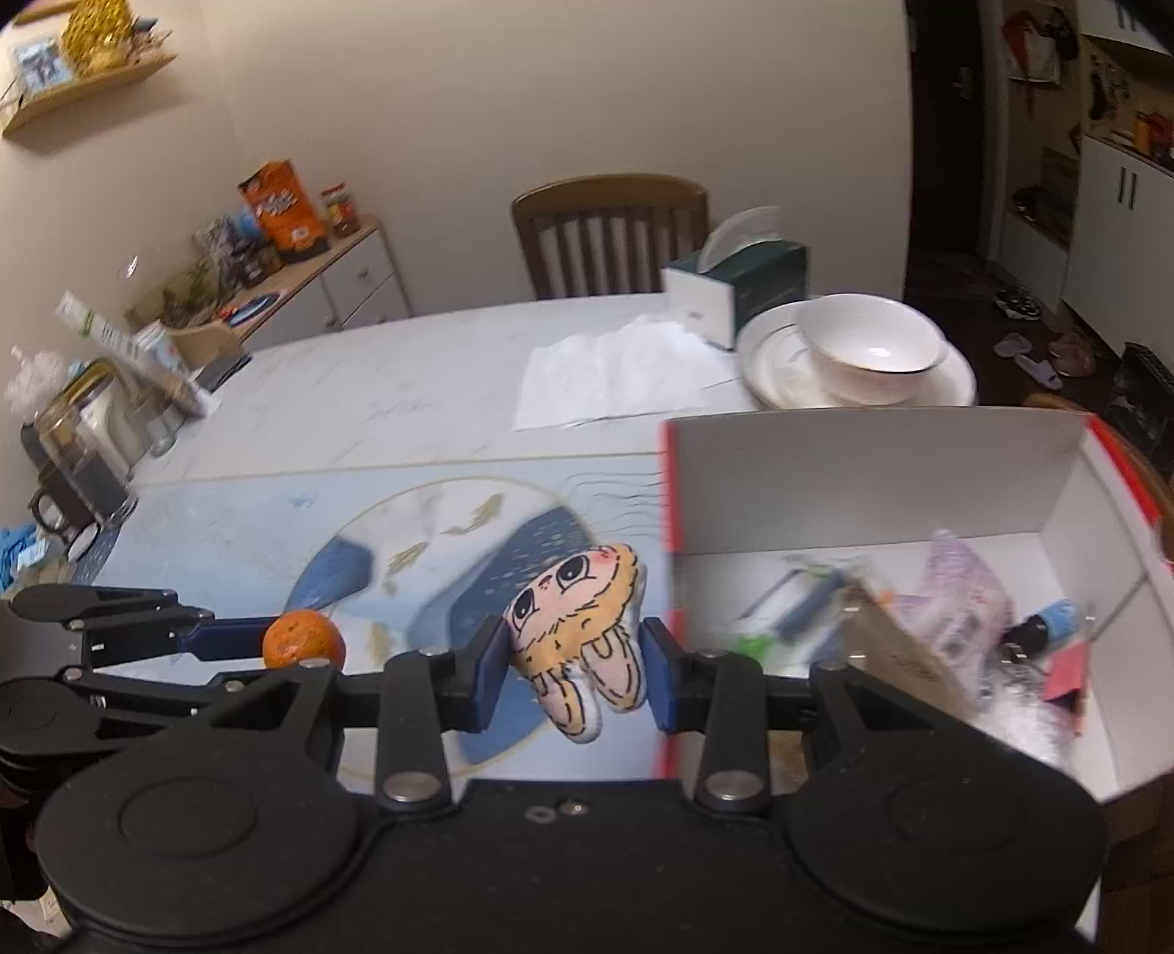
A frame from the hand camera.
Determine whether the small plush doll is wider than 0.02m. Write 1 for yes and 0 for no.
1

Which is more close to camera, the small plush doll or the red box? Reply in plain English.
The small plush doll is nearer.

